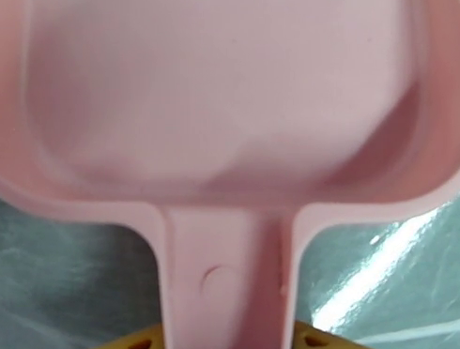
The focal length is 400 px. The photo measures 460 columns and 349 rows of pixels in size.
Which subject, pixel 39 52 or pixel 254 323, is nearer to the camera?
pixel 254 323

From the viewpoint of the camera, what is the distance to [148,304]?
4.36 inches

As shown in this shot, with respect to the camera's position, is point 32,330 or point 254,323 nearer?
point 254,323

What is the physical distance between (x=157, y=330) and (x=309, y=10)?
10.0 cm

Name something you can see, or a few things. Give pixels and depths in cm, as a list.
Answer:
- empty dustpan (231, 46): 11.2 cm

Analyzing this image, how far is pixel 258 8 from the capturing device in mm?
112

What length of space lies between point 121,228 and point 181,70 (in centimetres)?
4.9

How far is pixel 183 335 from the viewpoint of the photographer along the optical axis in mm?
68

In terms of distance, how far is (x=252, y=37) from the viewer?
112mm

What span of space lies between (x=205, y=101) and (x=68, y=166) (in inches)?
1.73

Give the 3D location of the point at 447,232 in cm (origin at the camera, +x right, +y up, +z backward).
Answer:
(7.2, -2.0, -11.5)

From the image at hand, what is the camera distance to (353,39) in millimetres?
112

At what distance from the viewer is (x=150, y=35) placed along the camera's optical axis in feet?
0.363

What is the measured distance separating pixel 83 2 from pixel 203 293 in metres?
0.095

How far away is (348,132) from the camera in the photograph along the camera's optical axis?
4.38 inches

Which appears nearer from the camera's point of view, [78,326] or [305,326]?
[305,326]

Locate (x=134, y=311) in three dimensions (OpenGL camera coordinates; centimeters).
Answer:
(-2.8, -4.1, -11.0)

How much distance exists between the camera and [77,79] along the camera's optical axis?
4.28 inches
